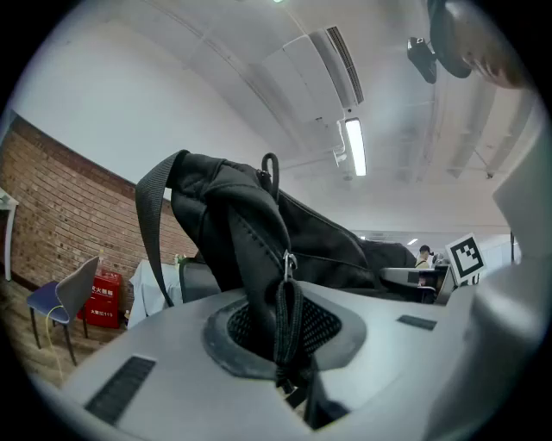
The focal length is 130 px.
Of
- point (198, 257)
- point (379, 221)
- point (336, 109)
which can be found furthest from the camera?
point (379, 221)

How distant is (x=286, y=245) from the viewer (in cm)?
10.3

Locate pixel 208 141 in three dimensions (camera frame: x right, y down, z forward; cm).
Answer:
(-77.4, -91.0, 131.1)

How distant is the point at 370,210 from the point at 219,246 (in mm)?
3443

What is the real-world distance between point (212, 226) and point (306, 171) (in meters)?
2.785

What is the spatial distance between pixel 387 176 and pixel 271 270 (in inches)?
129.09

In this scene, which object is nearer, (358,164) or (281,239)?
(281,239)

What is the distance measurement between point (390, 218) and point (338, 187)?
1422mm

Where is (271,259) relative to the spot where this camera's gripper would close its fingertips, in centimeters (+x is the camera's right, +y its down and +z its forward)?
(-1.0, -2.3, -1.6)

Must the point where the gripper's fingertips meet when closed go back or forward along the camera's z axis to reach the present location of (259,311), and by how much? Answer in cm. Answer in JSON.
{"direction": "back", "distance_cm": 3.4}

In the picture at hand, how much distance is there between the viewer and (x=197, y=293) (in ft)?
2.451

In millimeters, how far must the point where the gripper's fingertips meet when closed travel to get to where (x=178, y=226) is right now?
1546

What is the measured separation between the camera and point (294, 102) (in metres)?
1.101

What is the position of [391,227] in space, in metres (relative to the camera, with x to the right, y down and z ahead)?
(2.614, 0.207, 2.330)

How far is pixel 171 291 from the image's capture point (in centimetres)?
67.7

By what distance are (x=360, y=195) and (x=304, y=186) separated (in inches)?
55.96

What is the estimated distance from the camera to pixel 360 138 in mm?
1316

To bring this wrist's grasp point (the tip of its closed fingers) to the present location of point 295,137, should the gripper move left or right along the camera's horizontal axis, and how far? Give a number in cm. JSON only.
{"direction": "right", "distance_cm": 34.1}

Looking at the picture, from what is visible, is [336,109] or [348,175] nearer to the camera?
[336,109]

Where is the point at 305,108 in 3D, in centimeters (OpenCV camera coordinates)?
(34.1, -119.2, 113.2)

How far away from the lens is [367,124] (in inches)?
56.41

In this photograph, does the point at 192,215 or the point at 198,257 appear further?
the point at 198,257

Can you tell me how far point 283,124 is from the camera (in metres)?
1.698

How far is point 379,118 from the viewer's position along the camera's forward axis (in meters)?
1.286

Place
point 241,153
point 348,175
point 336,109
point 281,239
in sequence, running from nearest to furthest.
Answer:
point 281,239 < point 336,109 < point 241,153 < point 348,175

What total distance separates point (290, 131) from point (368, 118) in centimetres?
120.5

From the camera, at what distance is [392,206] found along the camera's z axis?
237.7cm
